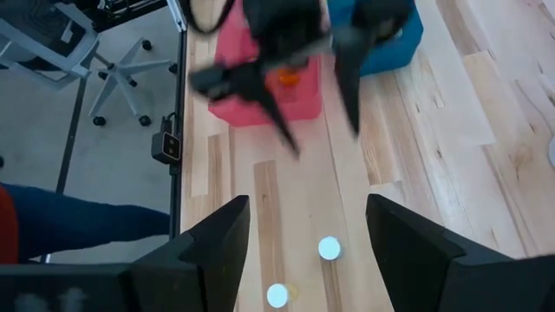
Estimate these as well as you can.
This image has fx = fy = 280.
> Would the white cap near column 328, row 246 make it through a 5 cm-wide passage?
Yes
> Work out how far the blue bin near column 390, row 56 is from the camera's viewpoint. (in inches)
16.9 in
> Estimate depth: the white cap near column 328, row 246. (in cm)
34.1 cm
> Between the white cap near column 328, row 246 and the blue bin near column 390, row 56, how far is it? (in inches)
11.8 in
